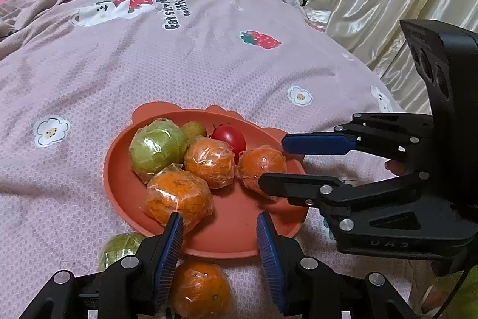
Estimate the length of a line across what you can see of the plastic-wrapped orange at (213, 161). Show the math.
Real size ≈ 4.0 cm
Edge pixels: (191, 144), (233, 177)
Size in the image = √((233 - 191)² + (177 - 144)²) = 53 px
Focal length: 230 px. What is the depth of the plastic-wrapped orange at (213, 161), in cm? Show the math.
Depth = focal length · real size / size in the image = 230 · 4.0 / 53 = 17.4 cm
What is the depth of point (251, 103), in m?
0.240
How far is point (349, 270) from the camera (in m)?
0.166
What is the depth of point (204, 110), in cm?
21.5
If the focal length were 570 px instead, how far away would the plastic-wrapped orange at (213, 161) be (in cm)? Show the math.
Depth = focal length · real size / size in the image = 570 · 4.0 / 53 = 43.0 cm
